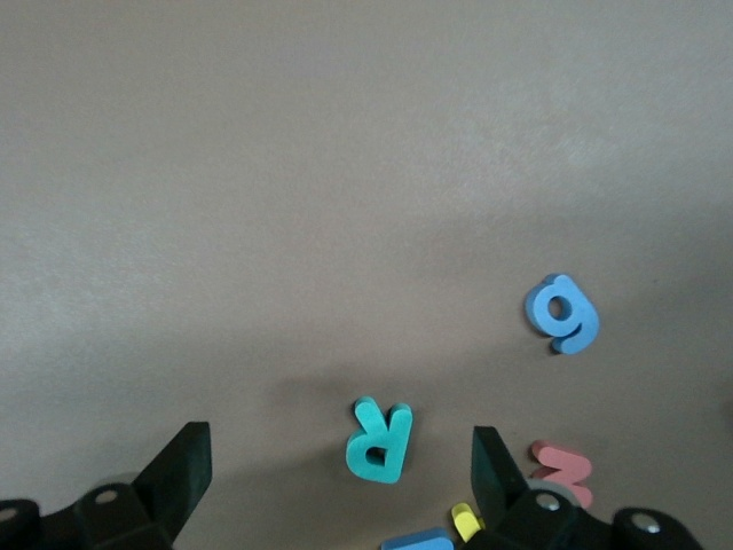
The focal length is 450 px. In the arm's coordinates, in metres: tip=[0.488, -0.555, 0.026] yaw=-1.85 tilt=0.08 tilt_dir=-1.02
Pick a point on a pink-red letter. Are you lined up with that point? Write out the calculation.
Pink-red letter: at (564, 470)
Going straight down, the gripper lands at: (343, 416)
Gap right in the picture ~ 0.097 m
Gap up in the picture ~ -0.025 m
Picture right, in the arm's axes = (cos(yaw), sin(yaw)) = (cos(-1.85), sin(-1.85)) = (-0.276, -0.961)
Picture up, in the arm's axes = (-sin(yaw), cos(yaw)) = (0.961, -0.276)
Move = gap right * picture right + gap up * picture up = 0.097 * (-0.276, -0.961) + (-0.025) * (0.961, -0.276) = (-0.051, -0.086) m
New position = tip + move = (0.488, -0.555) + (-0.051, -0.086) = (0.437, -0.641) m
Length of the move = sqrt((-0.051)**2 + (-0.086)**2) = 0.100 m
Lined up (within 0.02 m)? 0.100 >= 0.02, so no
